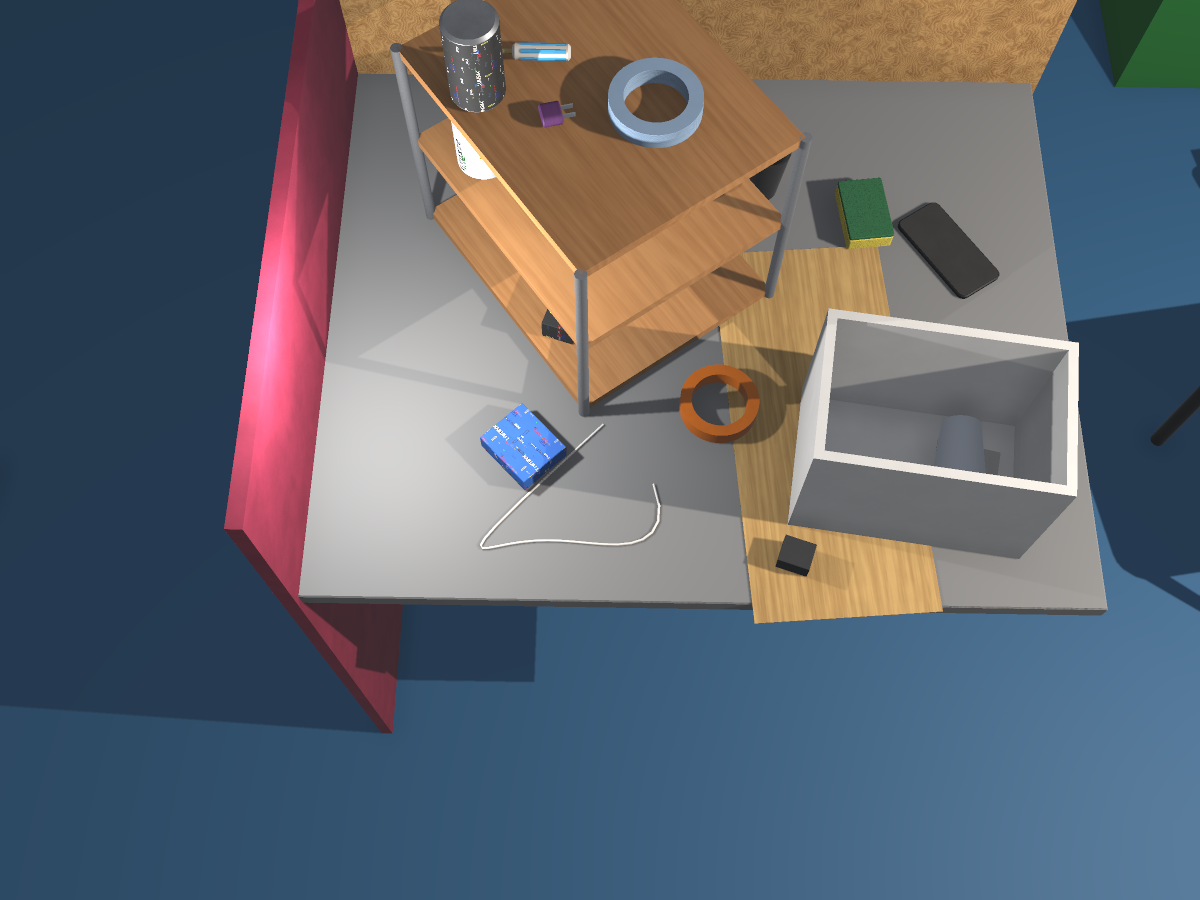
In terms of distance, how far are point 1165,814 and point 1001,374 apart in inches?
46.24

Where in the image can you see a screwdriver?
[539,51]

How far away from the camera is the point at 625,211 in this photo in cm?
145.6

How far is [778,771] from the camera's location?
2.376m

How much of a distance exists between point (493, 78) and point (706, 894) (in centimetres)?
149.8

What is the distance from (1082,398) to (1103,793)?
0.807 metres

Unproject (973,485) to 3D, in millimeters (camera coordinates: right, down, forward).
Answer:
(429, 41, 1481)

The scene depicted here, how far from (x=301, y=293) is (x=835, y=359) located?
685mm

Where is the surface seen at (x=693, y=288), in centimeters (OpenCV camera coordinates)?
(13.1, -22.7, 181.0)

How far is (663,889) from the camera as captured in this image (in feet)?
7.523

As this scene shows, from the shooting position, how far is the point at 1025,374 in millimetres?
1608

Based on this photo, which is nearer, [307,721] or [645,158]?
[645,158]

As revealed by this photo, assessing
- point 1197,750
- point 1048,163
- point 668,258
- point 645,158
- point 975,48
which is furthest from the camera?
point 1048,163

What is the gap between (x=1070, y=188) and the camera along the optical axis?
2.891 meters

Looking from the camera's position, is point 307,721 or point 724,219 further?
point 307,721

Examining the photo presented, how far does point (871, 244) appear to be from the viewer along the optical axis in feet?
6.054

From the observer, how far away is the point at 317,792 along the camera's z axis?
7.741 feet

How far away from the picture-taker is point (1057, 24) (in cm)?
185.8
